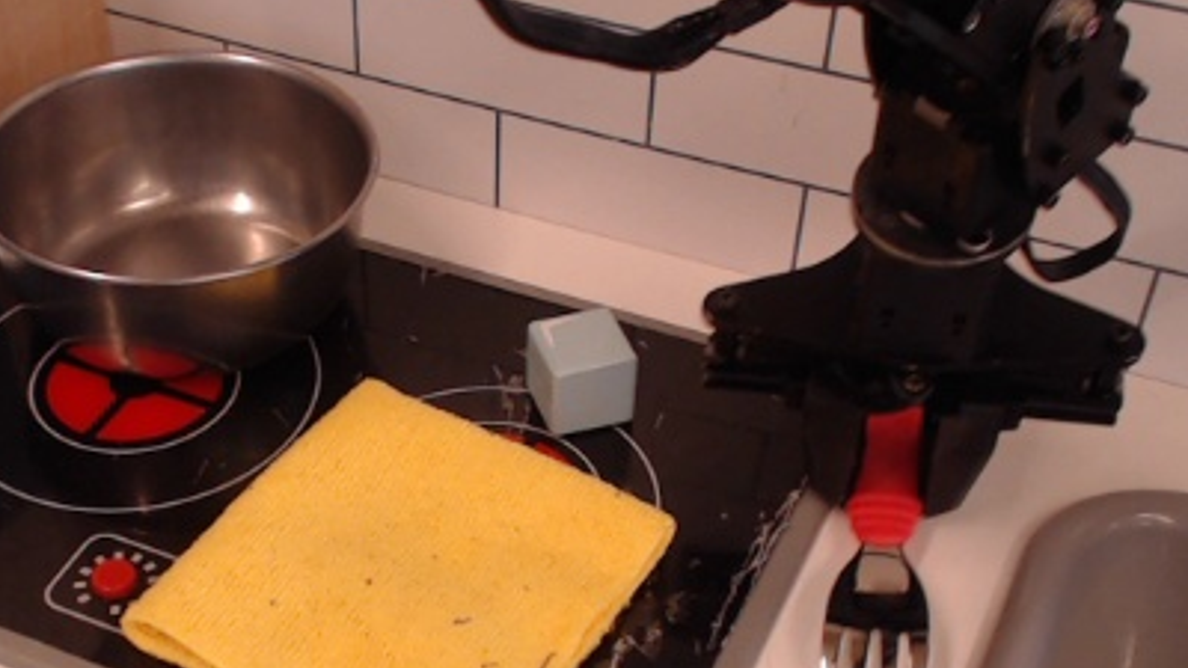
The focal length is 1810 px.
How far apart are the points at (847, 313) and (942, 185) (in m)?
0.063
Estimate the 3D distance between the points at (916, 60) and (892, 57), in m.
0.009
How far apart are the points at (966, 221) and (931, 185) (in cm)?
1.1
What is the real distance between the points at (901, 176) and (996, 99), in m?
0.028
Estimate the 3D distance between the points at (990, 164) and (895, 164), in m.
0.025
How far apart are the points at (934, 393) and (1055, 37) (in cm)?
13.4
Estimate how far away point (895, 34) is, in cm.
38.0
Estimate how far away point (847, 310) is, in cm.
44.4
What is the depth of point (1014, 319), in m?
0.438
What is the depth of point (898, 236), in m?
0.397
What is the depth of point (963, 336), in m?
0.425
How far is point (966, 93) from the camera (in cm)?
37.2
